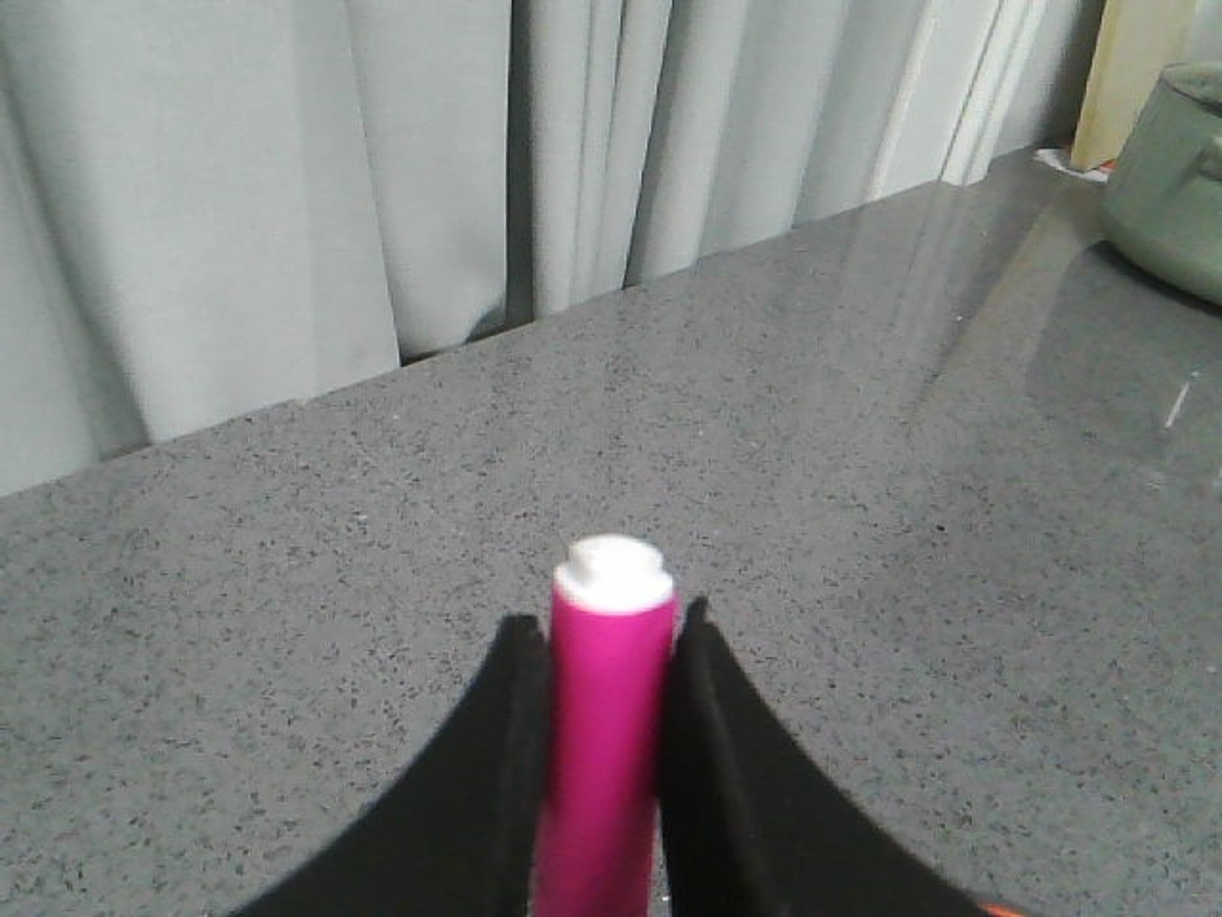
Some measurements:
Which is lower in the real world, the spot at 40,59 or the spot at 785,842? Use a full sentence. Of the spot at 40,59 and the spot at 785,842, the spot at 40,59 is lower.
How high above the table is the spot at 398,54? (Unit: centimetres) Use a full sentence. Relative to the table, the height of the spot at 398,54 is 15.0 cm.
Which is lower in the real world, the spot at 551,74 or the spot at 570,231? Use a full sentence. Of the spot at 551,74 and the spot at 570,231, the spot at 570,231 is lower.
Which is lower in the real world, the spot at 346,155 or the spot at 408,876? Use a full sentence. Of the spot at 346,155 and the spot at 408,876, the spot at 346,155 is lower.
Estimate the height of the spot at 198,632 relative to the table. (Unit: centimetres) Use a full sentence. Relative to the table, the height of the spot at 198,632 is 0.0 cm.
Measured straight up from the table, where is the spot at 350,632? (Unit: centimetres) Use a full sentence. Measured up from the table, the spot at 350,632 is at 0.0 cm.
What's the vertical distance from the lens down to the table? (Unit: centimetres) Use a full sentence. The camera is 26.5 cm above the table.
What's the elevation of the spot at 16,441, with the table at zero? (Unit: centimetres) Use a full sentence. The spot at 16,441 is 2.0 cm above the table.
